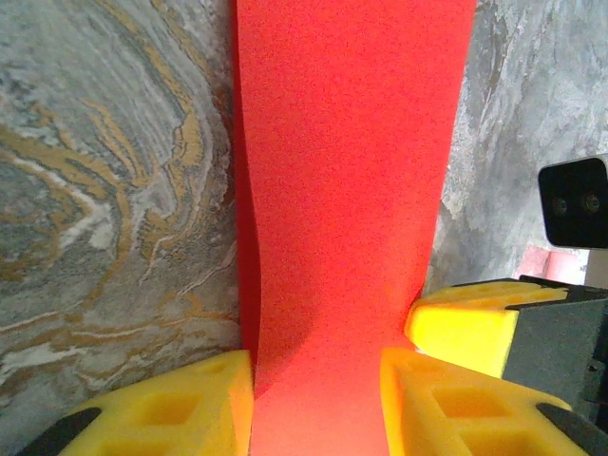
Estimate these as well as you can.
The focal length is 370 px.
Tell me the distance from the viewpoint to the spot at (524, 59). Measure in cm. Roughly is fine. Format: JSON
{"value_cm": 20}

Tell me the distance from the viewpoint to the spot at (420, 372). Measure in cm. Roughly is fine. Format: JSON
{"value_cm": 7}

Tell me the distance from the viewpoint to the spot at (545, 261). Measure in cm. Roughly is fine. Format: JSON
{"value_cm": 37}

